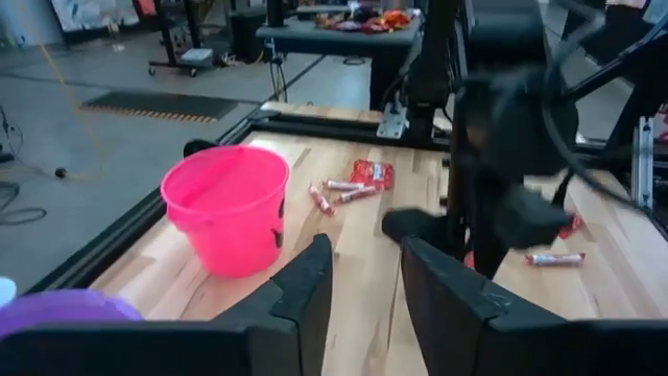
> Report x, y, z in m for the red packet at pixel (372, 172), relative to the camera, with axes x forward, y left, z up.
(0.611, -0.063, 0.033)
